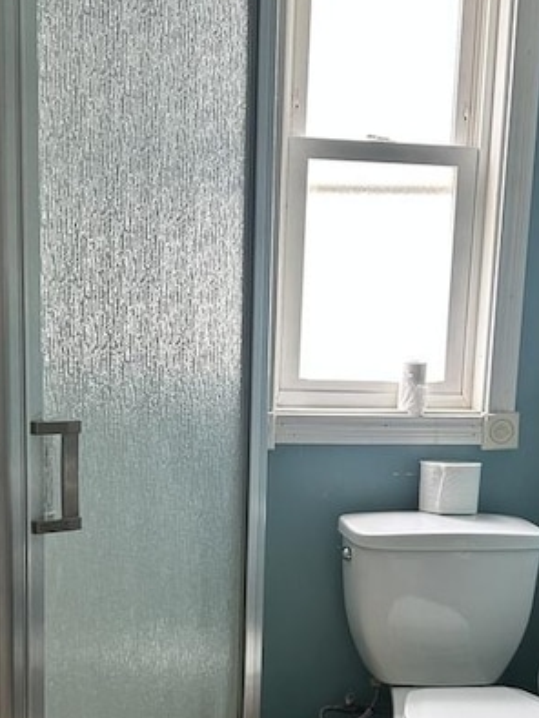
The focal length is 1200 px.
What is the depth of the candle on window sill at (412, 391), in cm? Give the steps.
Opposite edges: (415, 360), (410, 416)
Real size ≈ 13.2 cm
Apparent size = √((415 − 410)² + (416 − 360)²) = 56 px
Depth = focal length × real size / apparent size = 1200 × 13.2 / 56 = 282.9 cm
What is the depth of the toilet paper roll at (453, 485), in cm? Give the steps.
Opposite edges: (418, 488), (480, 488)
Real size ≈ 14.5 cm
Apparent size = 480 − 418 = 62 px
Depth = focal length × real size / apparent size = 1200 × 14.5 / 62 = 280.6 cm
